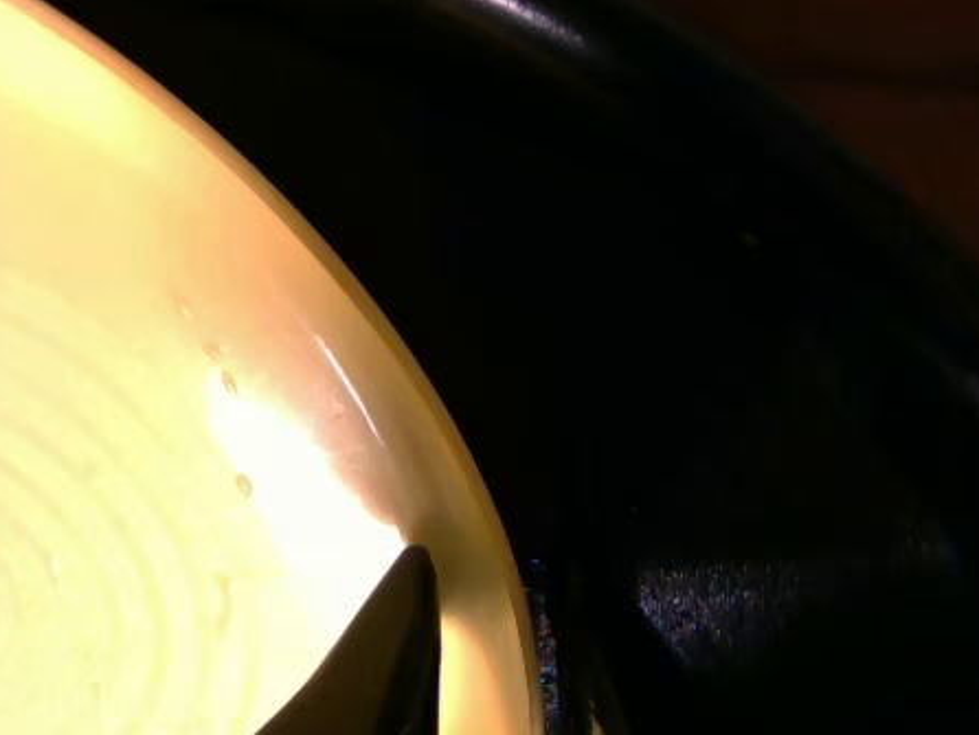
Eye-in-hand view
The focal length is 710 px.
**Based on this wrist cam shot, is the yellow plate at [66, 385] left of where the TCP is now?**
yep

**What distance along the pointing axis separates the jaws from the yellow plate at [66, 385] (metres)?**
0.015 m

